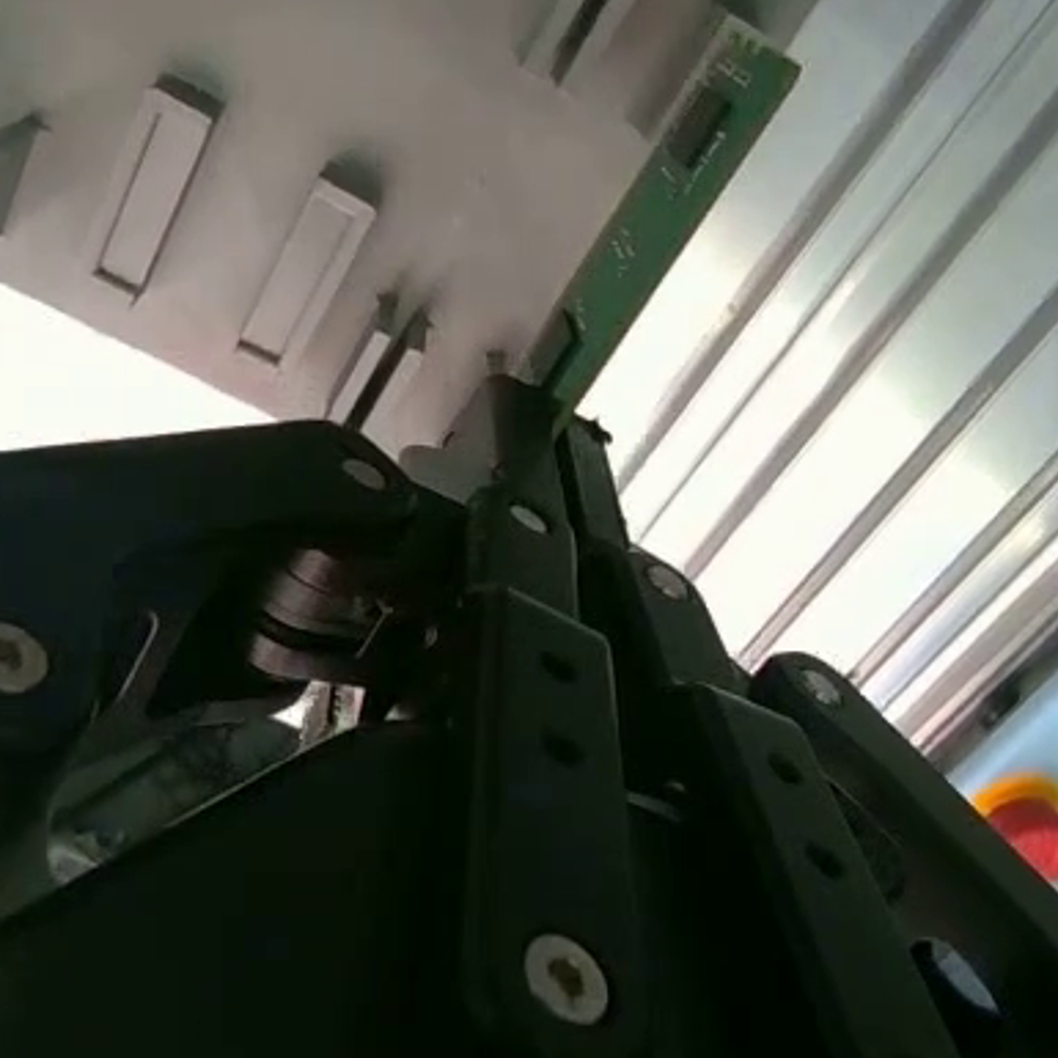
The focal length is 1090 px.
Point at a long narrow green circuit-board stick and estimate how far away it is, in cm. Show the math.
Location: (743, 81)
Opposite edges: (558, 398), (763, 40)
Size in the image = sqrt((763 - 558)^2 + (398 - 40)^2) = 413 px
Physical size ≈ 6.0 cm
Distance = focal length * physical size / size in the image = 1090 * 6.0 / 413 = 15.8 cm
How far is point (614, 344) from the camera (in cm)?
16.3
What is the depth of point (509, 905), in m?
0.068
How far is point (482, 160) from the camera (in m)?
0.289
